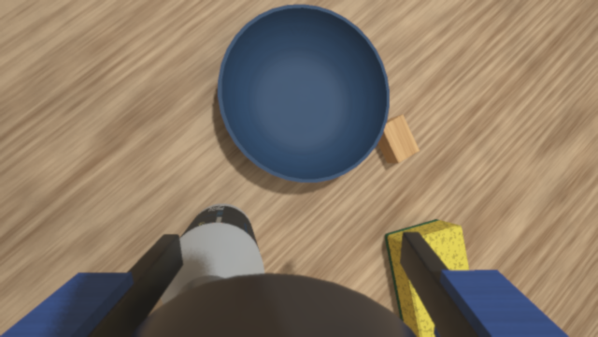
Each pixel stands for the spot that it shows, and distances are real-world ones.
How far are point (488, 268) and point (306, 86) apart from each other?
0.291 meters

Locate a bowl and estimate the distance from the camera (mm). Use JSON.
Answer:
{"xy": [304, 93], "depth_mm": 278}

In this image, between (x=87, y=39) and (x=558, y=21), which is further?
(x=558, y=21)

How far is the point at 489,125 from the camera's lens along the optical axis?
0.330 metres

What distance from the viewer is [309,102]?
27.9 cm

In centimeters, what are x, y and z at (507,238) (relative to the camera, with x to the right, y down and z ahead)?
(24.5, 8.2, 33.7)

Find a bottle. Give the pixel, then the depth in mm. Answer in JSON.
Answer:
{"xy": [216, 249], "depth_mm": 144}

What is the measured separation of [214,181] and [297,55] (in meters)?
0.141

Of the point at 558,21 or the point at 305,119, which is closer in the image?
the point at 305,119

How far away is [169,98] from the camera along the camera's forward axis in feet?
0.836

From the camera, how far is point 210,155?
263mm

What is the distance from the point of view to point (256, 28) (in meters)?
0.241

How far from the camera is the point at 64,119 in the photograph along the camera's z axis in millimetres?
237

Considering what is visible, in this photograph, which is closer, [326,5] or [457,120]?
[326,5]

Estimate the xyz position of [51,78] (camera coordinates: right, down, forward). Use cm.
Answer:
(-20.2, -7.4, 23.5)

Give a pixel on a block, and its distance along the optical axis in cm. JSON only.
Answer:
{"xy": [397, 140], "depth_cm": 28.0}

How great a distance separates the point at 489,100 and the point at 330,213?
0.227 m

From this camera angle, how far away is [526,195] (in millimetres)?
343

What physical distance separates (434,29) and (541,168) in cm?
21.3

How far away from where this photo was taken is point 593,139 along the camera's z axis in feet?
1.200
